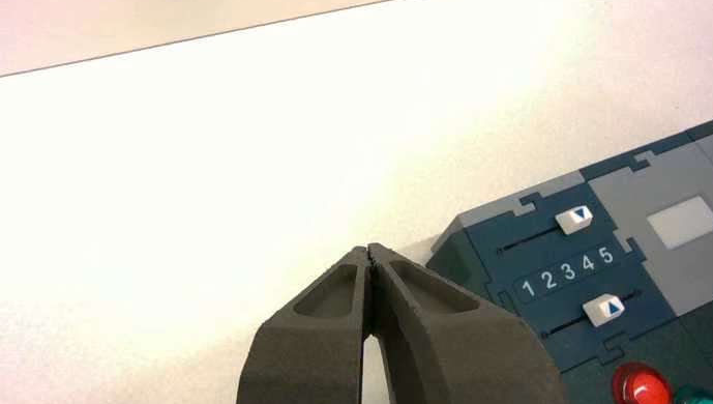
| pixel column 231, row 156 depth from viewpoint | 39.5 cm. |
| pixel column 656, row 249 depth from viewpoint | 30.0 cm. |
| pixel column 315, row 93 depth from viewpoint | 42.9 cm. |
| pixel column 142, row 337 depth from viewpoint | 33.2 cm. |
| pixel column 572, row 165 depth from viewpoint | 42.1 cm. |
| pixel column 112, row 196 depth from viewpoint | 37.1 cm. |
